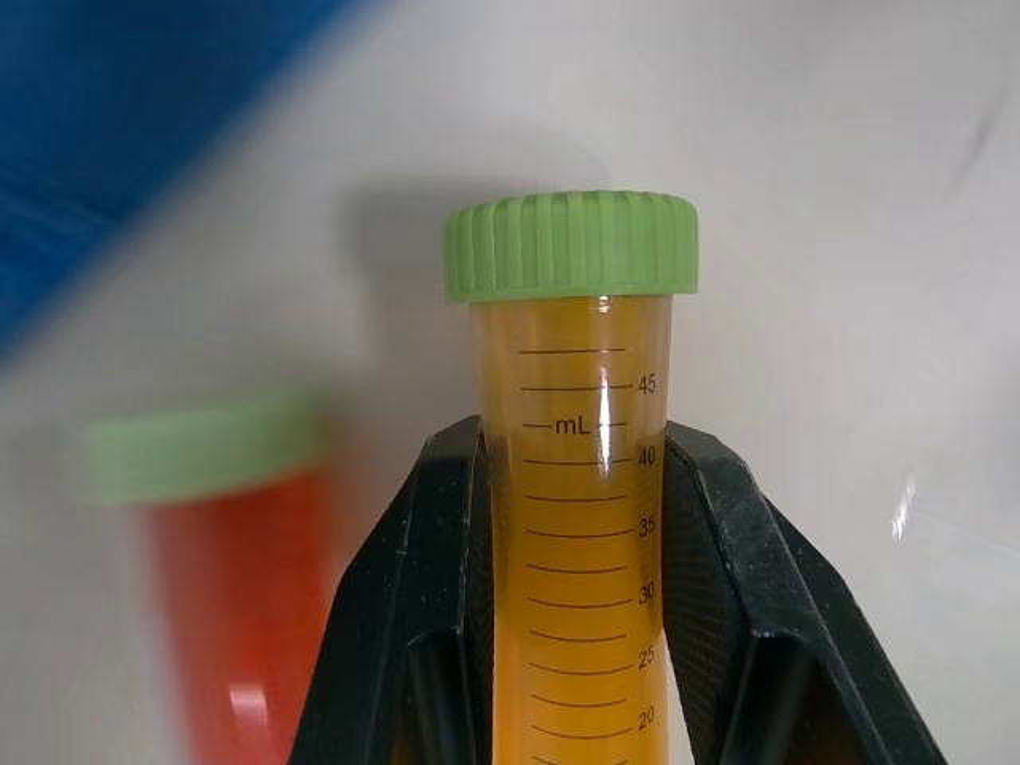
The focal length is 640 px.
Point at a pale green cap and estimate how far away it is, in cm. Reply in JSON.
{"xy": [564, 243], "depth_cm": 7.5}
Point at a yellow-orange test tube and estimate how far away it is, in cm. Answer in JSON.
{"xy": [571, 278], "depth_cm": 7.6}
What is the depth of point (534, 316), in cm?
8.0
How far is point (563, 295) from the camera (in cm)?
7.6
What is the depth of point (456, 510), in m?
0.07
